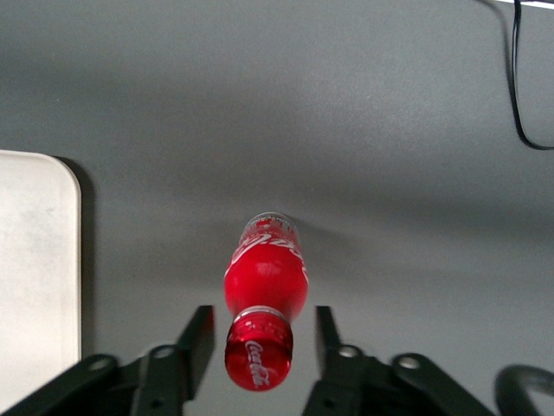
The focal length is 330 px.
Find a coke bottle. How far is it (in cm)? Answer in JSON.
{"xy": [266, 277], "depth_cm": 16.6}
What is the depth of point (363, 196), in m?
0.30
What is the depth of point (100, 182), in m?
0.29
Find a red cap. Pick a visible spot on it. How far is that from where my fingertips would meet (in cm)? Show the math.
Where the fingertips would meet: at (260, 323), depth ≈ 15.5 cm
Red cap: at (258, 351), depth ≈ 12.6 cm
Forward = object depth - fingertip depth = 12.6 - 15.5 = -2.9 cm
Right of the fingertips ≈ 0.1 cm
Down from the fingertips ≈ 0.1 cm
Straight-line distance = √(forward² + right² + down²) = √((-2.9)² + 0.1² + 0.1²) = 2.9 cm
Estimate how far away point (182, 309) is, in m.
0.32
